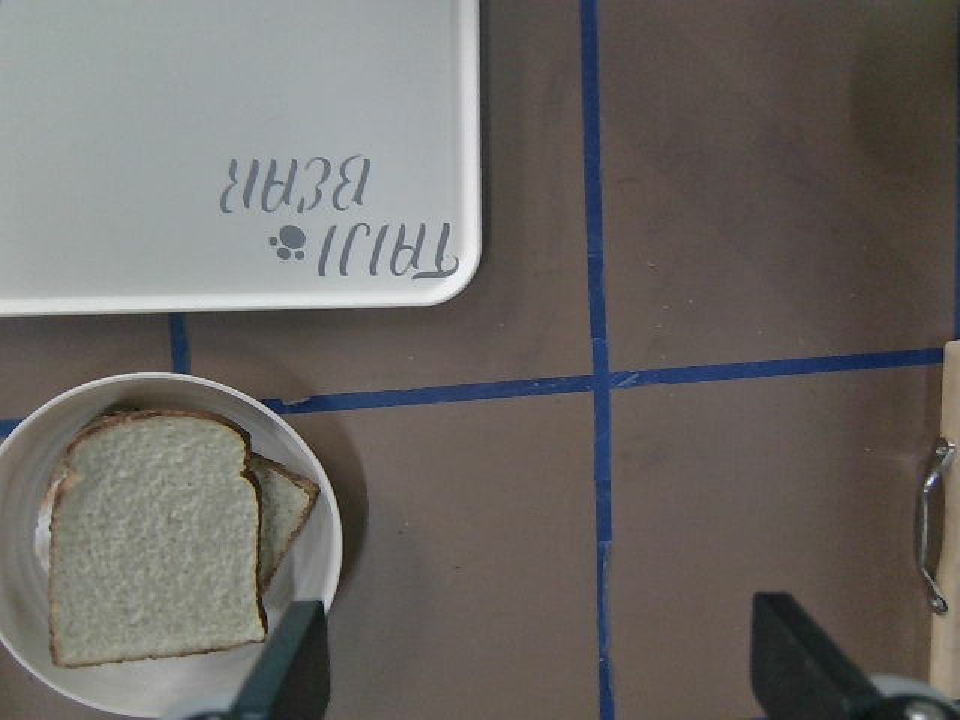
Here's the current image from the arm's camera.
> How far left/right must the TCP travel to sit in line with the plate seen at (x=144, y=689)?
21.0 centimetres left
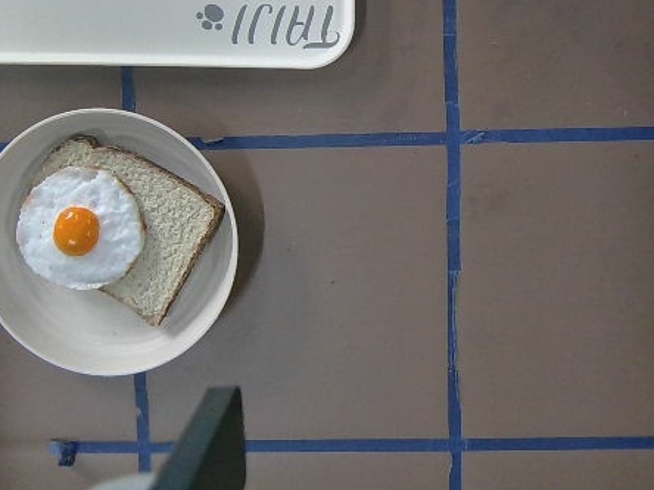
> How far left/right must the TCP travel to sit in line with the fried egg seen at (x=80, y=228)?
24.0 centimetres left
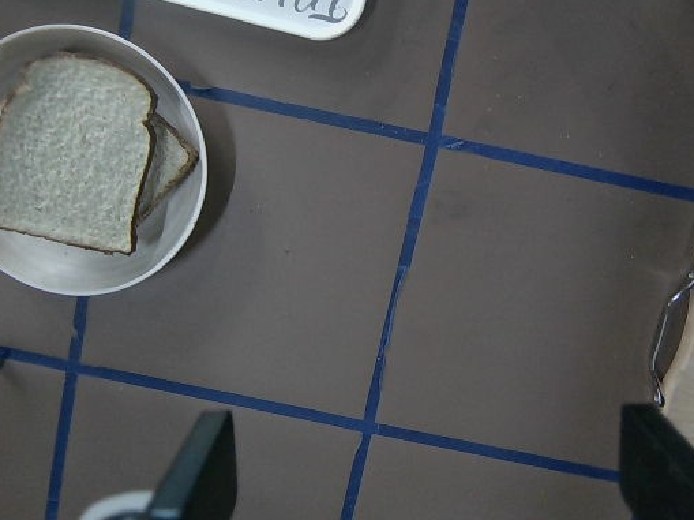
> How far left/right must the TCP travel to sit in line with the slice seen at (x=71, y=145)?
22.8 centimetres left
